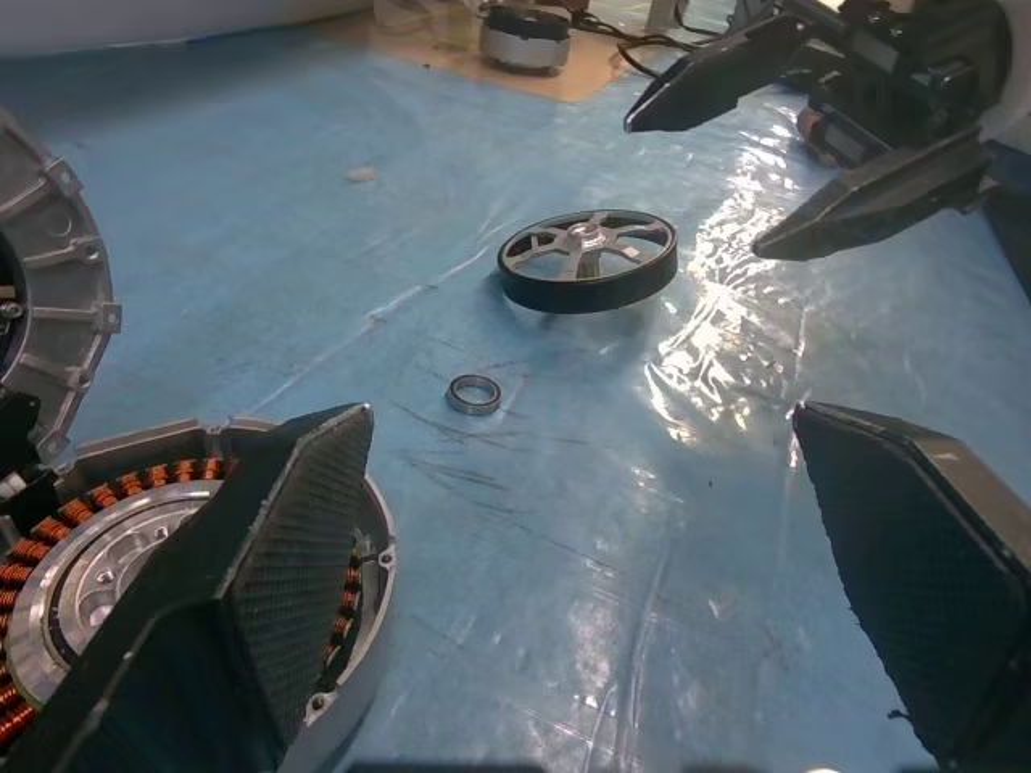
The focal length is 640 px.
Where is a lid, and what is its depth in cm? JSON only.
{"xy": [58, 313], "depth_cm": 14.4}
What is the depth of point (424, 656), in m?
0.156
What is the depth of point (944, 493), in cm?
6.9
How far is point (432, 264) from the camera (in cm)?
30.7
